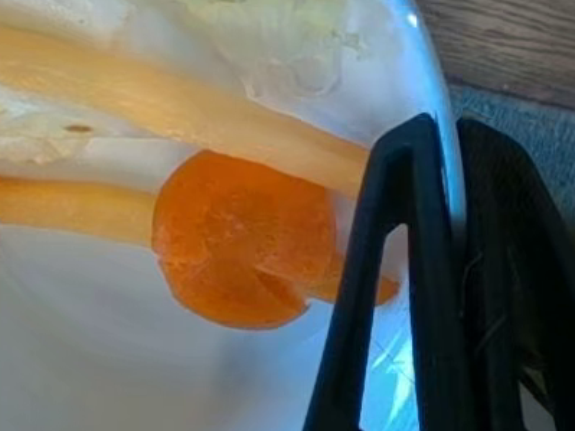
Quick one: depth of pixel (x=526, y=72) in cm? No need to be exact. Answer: Around 68 centimeters.
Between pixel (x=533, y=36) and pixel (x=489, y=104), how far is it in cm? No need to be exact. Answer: Around 6 centimeters.
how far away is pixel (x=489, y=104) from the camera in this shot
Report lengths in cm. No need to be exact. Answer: Around 69 centimeters.
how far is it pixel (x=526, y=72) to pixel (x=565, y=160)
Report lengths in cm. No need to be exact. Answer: Around 8 centimeters.
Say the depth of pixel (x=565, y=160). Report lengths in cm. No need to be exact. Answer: Around 71 centimeters.
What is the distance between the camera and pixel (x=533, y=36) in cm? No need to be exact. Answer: Around 66 centimeters.
